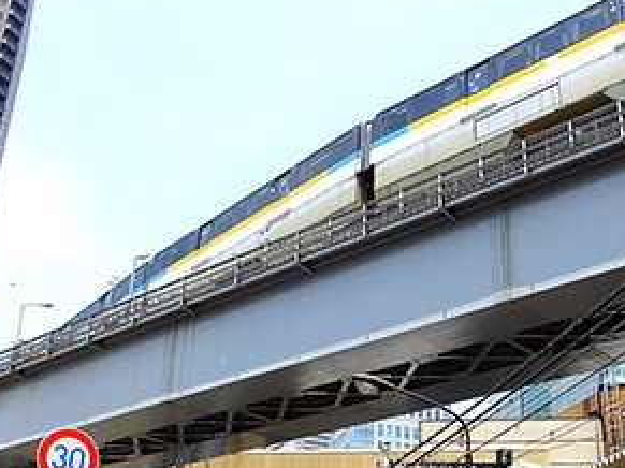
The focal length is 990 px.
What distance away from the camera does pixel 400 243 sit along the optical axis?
21642mm

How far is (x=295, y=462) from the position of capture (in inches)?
1988

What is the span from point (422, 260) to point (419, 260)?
2.5 inches

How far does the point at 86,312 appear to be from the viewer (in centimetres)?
4395

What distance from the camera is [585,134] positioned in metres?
18.5

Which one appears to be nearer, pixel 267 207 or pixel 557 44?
pixel 557 44

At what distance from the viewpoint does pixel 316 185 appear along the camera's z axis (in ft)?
90.7

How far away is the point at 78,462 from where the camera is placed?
30.1 ft

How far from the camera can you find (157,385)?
2657 cm

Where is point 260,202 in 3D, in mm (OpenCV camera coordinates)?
(-1582, -958, 30951)

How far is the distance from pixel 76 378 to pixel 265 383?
8269 millimetres

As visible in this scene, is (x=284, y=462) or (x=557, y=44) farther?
(x=284, y=462)

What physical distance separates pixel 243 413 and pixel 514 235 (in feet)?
39.2

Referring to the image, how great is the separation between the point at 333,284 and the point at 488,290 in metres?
4.53

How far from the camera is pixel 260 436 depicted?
2961 centimetres

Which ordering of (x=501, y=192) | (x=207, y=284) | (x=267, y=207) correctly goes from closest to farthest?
(x=501, y=192) → (x=207, y=284) → (x=267, y=207)

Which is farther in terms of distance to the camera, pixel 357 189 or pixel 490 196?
pixel 357 189

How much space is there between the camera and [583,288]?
17927 mm

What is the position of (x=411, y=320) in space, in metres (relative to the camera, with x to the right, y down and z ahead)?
(2.07, 1.82, 20.66)

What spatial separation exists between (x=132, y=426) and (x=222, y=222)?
787cm

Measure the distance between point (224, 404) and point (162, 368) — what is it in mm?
2075

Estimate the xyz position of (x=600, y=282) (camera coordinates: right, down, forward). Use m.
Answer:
(5.19, 0.87, 17.72)

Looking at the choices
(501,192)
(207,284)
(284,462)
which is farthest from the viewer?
(284,462)
